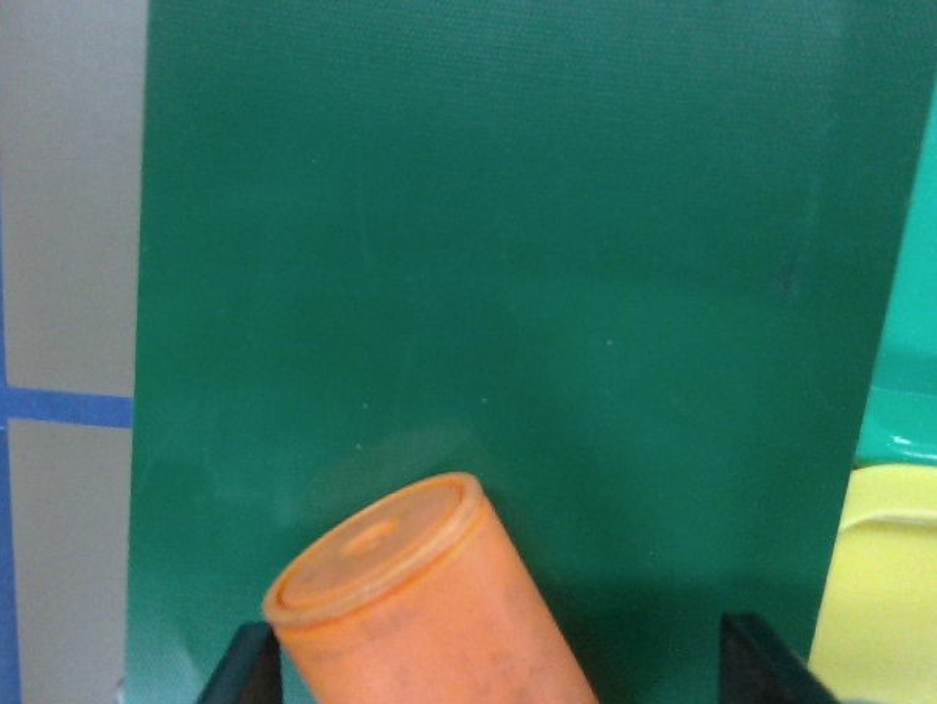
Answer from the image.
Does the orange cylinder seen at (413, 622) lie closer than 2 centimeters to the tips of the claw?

No.

